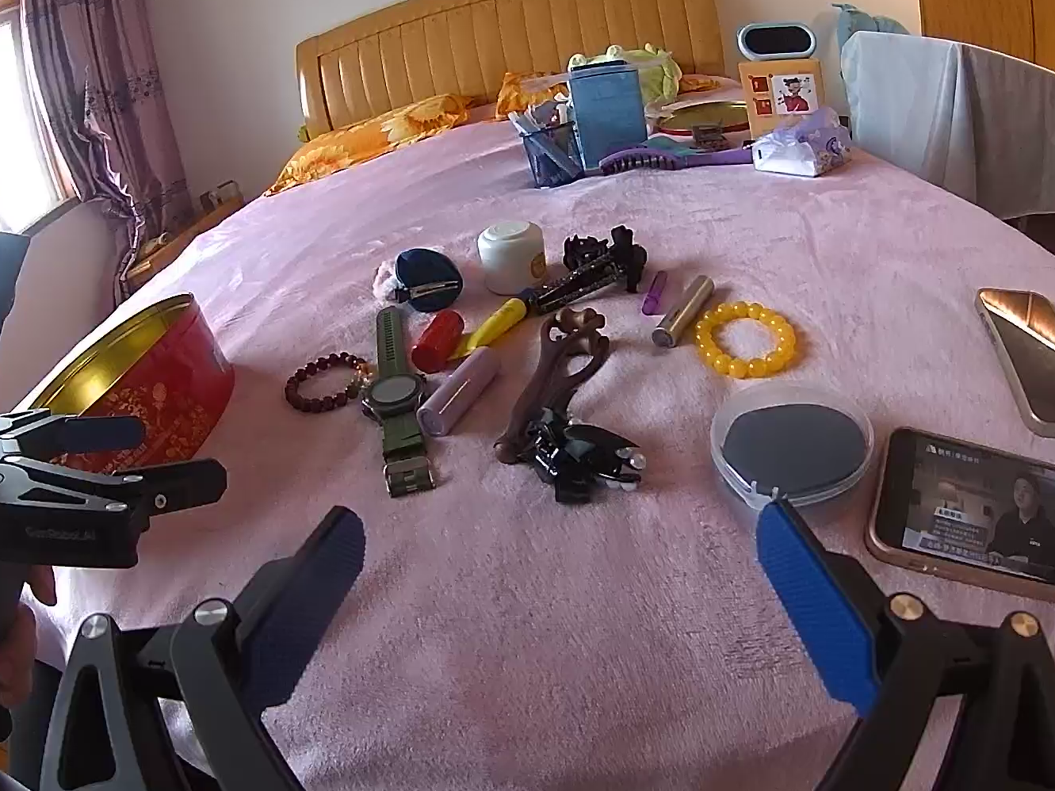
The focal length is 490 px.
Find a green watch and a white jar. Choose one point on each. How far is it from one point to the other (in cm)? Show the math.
Green watch: at (394, 395), depth ≈ 30.7 cm
White jar: at (513, 255), depth ≈ 41.5 cm
Difference across the image ≈ 13.4 cm
Depth difference = 41.5 − 30.7 = 10.8 cm
Distance = √(difference across the image² + depth difference²) = √(13.4² + 10.8²) = 17.2 cm
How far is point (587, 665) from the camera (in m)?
0.146
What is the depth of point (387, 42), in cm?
158.2
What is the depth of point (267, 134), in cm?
189.8
